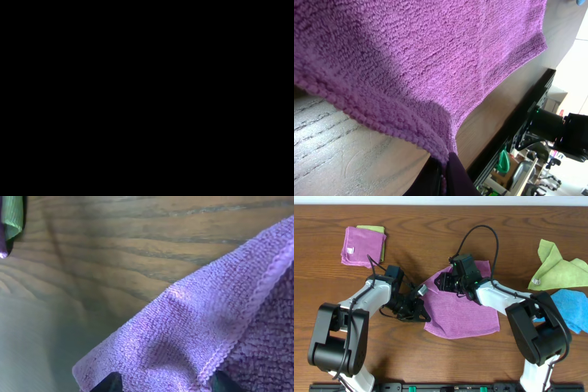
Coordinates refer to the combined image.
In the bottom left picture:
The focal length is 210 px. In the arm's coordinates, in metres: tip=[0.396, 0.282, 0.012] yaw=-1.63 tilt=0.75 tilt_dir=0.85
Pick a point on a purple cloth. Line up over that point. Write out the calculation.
Purple cloth: pixel (231, 324)
Going straight down, the gripper lands at: (183, 377)
Error right in the picture ≈ 0.024 m
Error up in the picture ≈ 0.028 m
Picture right, in the arm's axes = (cos(yaw), sin(yaw)) = (cos(-1.63), sin(-1.63)) = (-0.059, -0.998)
Picture up, in the arm's axes = (-sin(yaw), cos(yaw)) = (0.998, -0.059)
Move = error right × picture right + error up × picture up = 0.024 × (-0.059, -0.998) + 0.028 × (0.998, -0.059) = (0.027, -0.026) m
New position = tip + move = (0.396, 0.282) + (0.027, -0.026) = (0.423, 0.256) m
Length of the move = √(0.027² + (-0.026)²) = 0.037 m
Lined up to begin with (within 0.02 m)? 0.037 ≥ 0.02, so no
